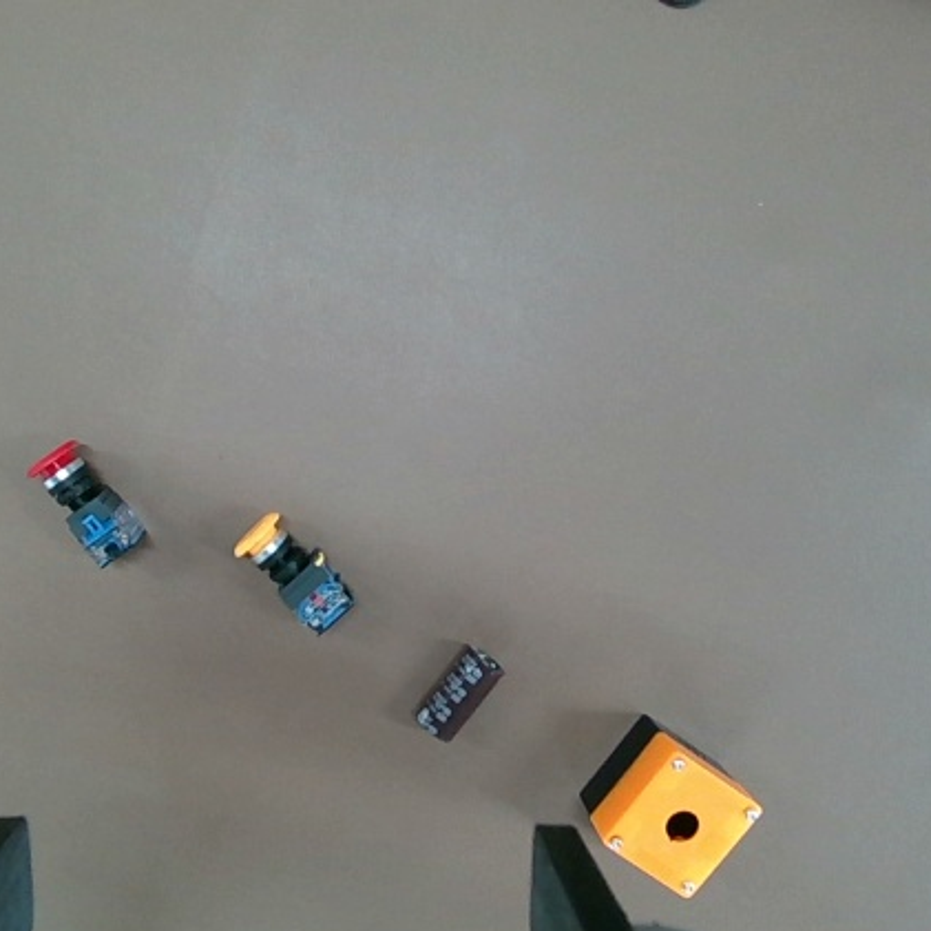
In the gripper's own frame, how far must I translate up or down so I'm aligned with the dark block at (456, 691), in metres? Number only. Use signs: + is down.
0.090

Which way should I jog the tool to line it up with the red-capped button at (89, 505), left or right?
left

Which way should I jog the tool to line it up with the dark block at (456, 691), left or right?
right

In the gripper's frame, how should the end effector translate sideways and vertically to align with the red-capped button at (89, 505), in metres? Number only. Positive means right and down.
(-0.147, -0.034)

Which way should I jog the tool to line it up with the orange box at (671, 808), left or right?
right

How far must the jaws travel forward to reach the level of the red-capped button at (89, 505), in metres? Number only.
0.382

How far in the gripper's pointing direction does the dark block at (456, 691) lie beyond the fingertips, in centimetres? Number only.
39.5

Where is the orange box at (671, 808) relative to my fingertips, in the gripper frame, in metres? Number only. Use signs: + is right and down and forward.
(0.220, 0.156, 0.357)

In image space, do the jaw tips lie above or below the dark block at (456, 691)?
Below

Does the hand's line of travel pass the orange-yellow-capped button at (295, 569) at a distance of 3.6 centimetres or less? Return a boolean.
True

